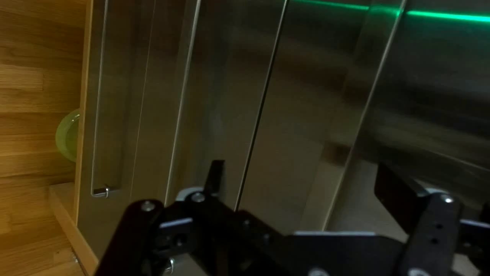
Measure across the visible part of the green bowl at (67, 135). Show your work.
Real span ~ 12.5 cm
Opposite edges: (65, 157), (68, 114)
Apparent span = sqrt((68 - 65)**2 + (157 - 114)**2) = 43 px
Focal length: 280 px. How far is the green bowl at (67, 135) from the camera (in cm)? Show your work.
Depth = focal length * real span / apparent span = 280 * 12.5 / 43 = 81.4 cm
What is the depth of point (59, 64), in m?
0.713
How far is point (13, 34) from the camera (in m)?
0.629
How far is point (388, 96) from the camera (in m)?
0.188
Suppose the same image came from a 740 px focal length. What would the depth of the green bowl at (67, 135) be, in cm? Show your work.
Depth = focal length * real span / apparent span = 740 * 12.5 / 43 = 215.1 cm
